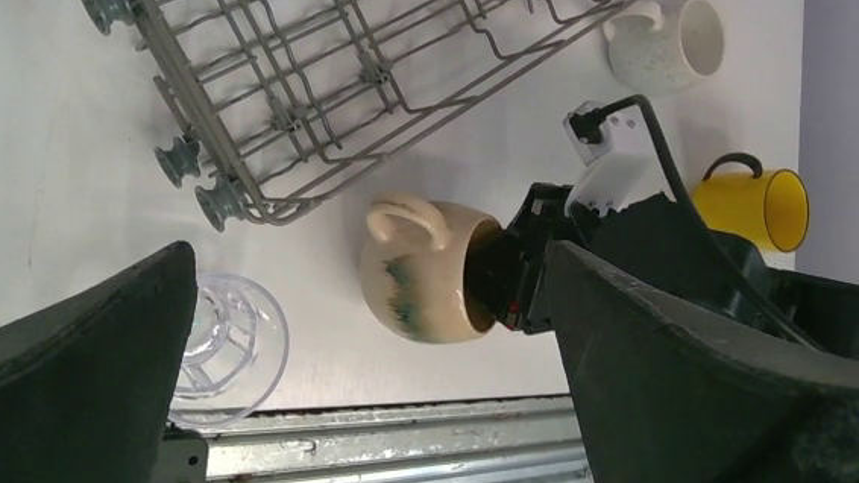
1. The white mug seen at (668, 41) doesn't move. Which way, right or left, does the tan mug seen at (412, 263) need to travel in the image to reach it? Format: JSON
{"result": "right"}
2. Does the white mug seen at (668, 41) have a width below 45 mm? Format: JSON
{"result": false}
3. is the white mug seen at (668, 41) down or up from the handle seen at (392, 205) in the frame
Format: JSON
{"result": "up"}
4. Left or right: which way does the handle travel to reach the white mug seen at (668, 41) in this shot? Format: JSON
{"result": "right"}
